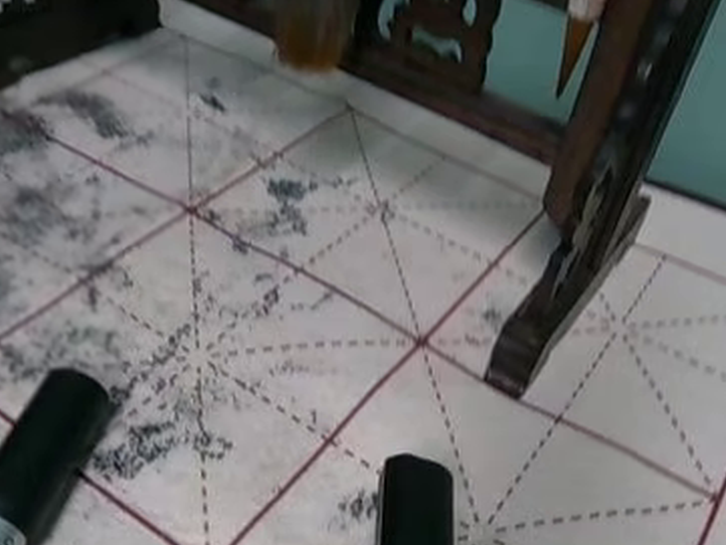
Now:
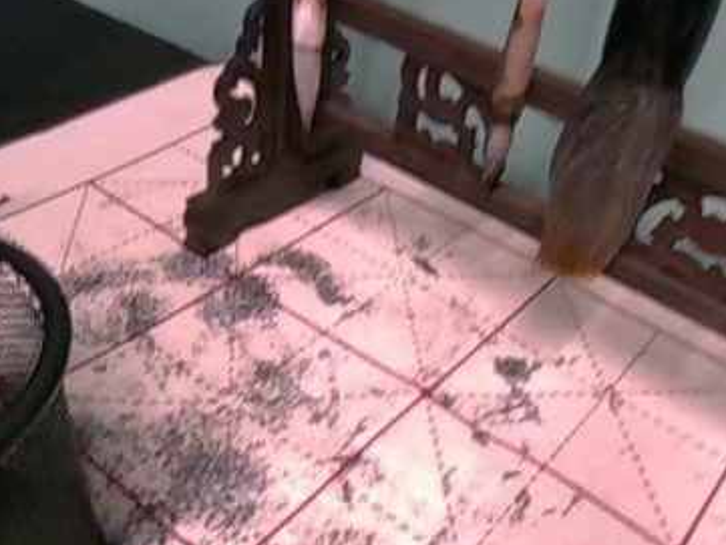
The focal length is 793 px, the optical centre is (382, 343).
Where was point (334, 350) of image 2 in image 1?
[103, 176]
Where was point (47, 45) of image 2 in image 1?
out of view
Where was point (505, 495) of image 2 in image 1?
[255, 294]
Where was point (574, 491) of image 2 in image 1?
[326, 289]
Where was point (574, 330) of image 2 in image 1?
[356, 156]
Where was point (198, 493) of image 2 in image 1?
out of view
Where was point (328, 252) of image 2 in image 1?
[114, 92]
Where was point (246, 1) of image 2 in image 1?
out of view
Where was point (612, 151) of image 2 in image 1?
out of view
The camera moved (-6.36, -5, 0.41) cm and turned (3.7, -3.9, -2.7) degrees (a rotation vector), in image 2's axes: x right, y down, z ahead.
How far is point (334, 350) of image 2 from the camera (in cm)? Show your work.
Same point in image 1: (103, 176)
Lens distortion: small
Without the rotation = (103, 176) rotated by (-3.7, 3.9, 2.7) degrees = (172, 220)
Shift in x = 172 - 334 = -162 px
Pixels from centre = 172 - 382 = -210 px
Depth = (focal length * move right - pixels from centre * move ahead) / shift = (793 * (-6.36) - (-210) * 0.41) / (-162) = (-5043.48 - (-86.1)) / (-162) = -4957.38 / (-162) = 30.6 cm
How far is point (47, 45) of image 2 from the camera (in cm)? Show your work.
Same point in image 1: out of view, so can't triangulate
Estimated depth ≈ 45.3 cm
